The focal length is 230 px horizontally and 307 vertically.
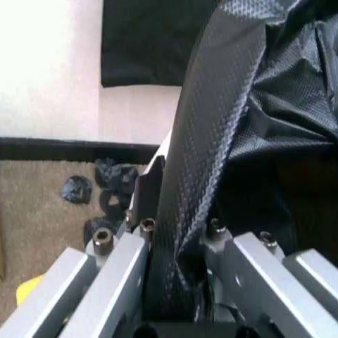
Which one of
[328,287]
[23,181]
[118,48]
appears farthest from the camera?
[23,181]

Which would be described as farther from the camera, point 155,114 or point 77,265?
point 155,114

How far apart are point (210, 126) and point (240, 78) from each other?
0.017m

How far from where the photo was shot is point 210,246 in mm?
95

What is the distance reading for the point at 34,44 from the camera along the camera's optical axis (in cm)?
31.5

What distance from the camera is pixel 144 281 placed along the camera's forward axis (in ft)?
0.288

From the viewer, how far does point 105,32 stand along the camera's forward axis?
294mm

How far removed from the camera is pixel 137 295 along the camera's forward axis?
83 millimetres

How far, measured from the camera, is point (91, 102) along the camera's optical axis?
1.373ft

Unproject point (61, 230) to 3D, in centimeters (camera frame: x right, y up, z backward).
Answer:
(-21.6, -9.2, -43.9)

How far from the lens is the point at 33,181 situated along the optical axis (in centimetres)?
46.0

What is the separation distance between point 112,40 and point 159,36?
0.066 meters

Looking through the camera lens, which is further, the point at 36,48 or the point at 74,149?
the point at 74,149

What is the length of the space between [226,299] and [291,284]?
30 millimetres

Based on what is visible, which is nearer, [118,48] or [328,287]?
[328,287]

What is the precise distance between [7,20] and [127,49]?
0.533 feet

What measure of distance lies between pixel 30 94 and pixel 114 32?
0.607ft

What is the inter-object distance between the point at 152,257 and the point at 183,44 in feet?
0.986

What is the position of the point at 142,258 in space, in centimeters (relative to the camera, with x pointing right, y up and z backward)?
(-1.0, -2.5, -8.5)

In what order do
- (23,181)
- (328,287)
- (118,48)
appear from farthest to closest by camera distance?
(23,181), (118,48), (328,287)

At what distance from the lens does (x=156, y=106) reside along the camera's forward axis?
45.9 centimetres

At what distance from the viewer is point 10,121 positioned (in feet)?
1.305

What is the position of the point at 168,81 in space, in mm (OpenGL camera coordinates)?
(-2, 107, -371)
